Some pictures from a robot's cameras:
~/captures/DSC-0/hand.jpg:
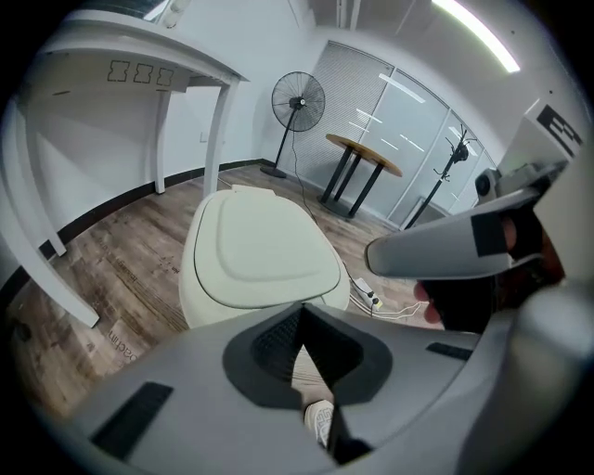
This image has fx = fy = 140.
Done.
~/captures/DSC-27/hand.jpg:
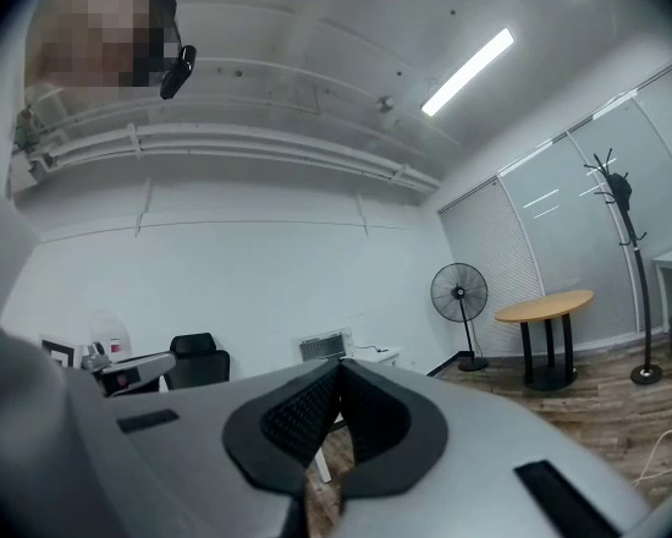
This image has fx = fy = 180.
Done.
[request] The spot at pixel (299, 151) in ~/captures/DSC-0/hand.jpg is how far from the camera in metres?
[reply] 2.00 m
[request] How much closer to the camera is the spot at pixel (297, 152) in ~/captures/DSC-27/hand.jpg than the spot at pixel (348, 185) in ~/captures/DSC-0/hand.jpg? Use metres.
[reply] 0.49 m
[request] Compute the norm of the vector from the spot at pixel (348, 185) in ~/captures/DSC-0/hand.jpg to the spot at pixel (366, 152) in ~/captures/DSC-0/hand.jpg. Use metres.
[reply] 1.06 m
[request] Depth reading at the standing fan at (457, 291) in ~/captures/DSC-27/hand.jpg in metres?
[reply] 2.08 m
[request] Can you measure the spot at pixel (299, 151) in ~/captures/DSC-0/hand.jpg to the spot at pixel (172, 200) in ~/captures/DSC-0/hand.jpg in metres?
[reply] 1.88 m
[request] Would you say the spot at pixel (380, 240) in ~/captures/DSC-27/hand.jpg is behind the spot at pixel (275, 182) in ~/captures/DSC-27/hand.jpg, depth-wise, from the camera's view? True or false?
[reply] true
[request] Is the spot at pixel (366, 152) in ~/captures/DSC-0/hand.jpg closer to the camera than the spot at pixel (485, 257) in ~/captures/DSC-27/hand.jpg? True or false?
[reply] true
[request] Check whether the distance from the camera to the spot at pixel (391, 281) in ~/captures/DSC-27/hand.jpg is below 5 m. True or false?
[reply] true
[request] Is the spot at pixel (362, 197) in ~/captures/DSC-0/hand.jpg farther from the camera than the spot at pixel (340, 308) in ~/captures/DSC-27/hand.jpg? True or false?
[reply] false
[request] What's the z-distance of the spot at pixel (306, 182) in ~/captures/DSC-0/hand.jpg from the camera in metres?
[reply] 2.22 m
